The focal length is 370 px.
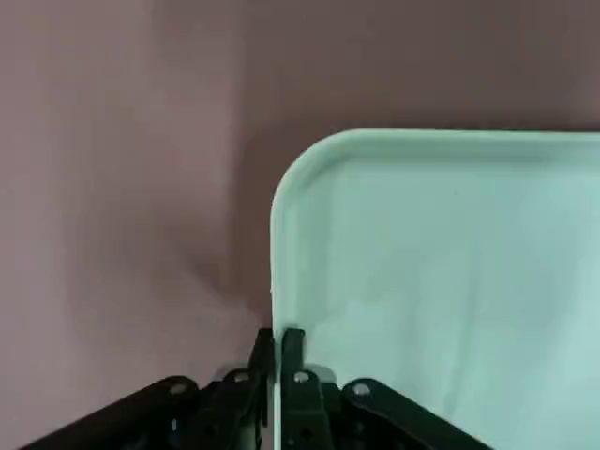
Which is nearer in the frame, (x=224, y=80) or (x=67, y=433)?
(x=67, y=433)

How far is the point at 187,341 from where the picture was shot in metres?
0.162

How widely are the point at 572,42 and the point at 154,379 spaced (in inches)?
8.58

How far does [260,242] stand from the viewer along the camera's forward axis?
149mm

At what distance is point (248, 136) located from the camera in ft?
0.454

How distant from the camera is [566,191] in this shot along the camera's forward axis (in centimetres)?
14.1

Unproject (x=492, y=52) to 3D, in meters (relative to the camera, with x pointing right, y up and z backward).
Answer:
(0.070, 0.065, -0.131)

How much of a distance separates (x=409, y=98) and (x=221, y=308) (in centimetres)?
11.4

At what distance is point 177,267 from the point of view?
152 mm

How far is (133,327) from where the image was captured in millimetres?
160

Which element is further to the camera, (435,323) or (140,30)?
(435,323)

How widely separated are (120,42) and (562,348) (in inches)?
8.62

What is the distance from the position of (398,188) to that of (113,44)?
0.386 ft

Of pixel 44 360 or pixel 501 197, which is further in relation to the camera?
pixel 44 360

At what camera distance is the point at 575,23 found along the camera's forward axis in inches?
5.08

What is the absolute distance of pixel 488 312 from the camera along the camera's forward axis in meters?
0.155

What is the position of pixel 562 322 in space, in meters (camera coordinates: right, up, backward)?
(0.113, -0.040, -0.157)
